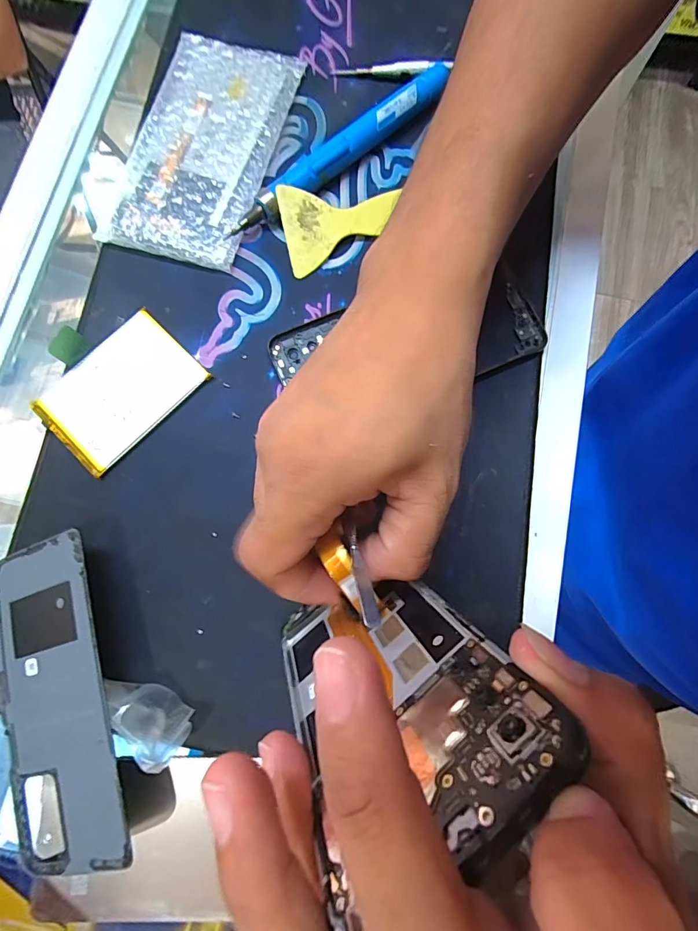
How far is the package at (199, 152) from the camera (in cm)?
29.7
